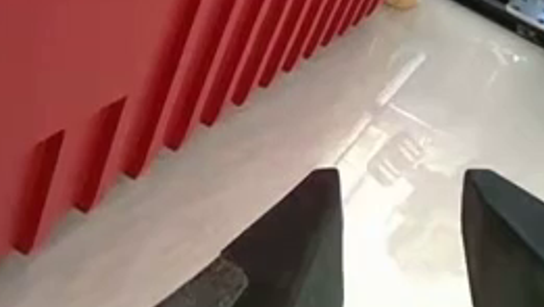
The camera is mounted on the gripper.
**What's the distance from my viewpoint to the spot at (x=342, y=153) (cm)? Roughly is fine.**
The range from the camera to the spot at (x=342, y=153) is 41 cm.

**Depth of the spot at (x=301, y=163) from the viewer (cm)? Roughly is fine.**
The depth of the spot at (x=301, y=163) is 39 cm.

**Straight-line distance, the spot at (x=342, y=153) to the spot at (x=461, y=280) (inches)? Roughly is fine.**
The real-world distance between the spot at (x=342, y=153) and the spot at (x=461, y=280) is approximately 4 in.

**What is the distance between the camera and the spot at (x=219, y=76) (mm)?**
From where the picture was taken, the spot at (x=219, y=76) is about 340 mm away.

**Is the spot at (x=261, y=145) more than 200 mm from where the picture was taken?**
Yes.

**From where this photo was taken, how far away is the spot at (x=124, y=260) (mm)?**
Looking through the camera, the spot at (x=124, y=260) is about 291 mm away.

